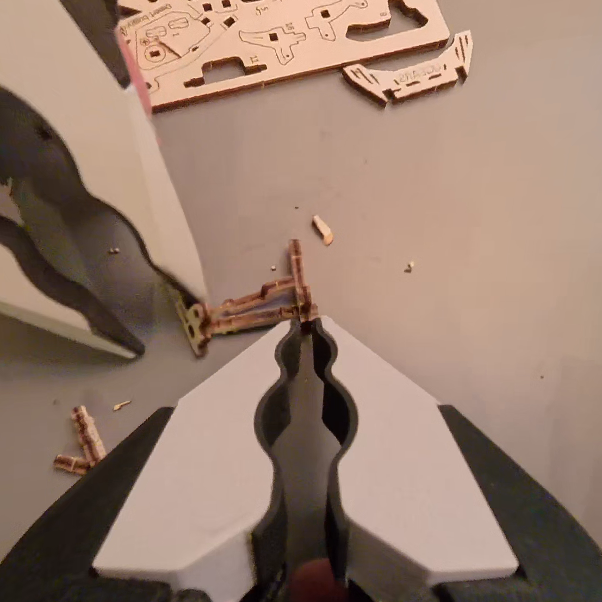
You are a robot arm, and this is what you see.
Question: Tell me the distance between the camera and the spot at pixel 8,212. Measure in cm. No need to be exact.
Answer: ~17 centimeters

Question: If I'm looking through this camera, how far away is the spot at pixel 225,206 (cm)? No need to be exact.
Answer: ~17 centimeters

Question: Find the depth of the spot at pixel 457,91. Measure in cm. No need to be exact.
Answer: ~20 centimeters

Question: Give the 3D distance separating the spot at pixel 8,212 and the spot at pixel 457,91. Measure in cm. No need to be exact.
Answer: ~18 centimeters

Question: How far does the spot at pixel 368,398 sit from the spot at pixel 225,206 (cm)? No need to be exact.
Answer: ~11 centimeters

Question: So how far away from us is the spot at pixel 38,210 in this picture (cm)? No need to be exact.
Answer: ~17 centimeters

